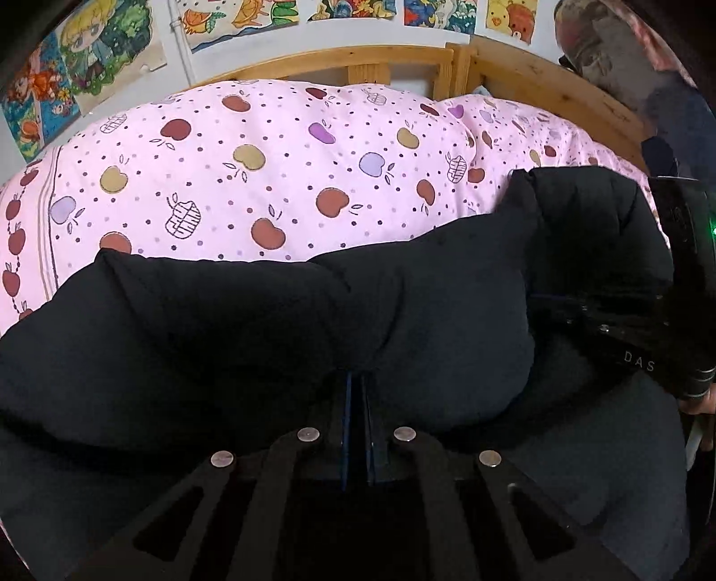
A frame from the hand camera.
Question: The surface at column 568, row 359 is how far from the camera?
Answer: 10.7cm

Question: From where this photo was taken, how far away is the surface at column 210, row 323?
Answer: 9.1cm

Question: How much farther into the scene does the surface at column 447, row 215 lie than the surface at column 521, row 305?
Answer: 3.7cm

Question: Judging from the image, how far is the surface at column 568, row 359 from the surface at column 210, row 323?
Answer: 16.1cm

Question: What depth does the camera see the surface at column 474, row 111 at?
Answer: 19.3cm

